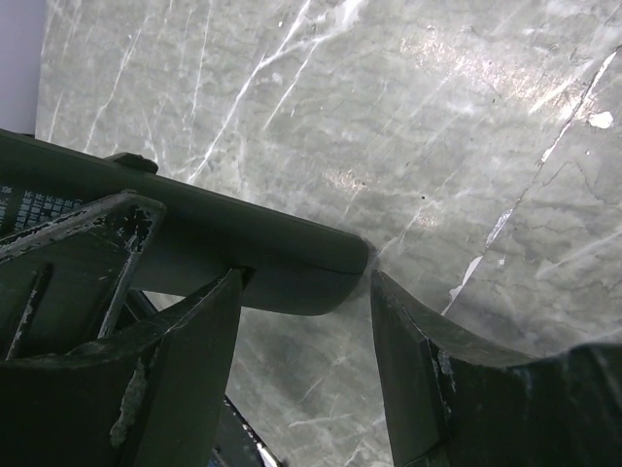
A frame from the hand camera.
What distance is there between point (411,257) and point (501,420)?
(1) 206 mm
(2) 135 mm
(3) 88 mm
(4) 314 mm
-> (2) 135 mm
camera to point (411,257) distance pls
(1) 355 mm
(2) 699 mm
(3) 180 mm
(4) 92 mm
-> (3) 180 mm
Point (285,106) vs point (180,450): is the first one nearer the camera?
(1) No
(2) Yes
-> (1) No
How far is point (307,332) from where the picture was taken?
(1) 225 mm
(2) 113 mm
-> (1) 225 mm
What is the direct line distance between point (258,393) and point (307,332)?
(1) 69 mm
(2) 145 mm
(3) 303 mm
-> (1) 69 mm
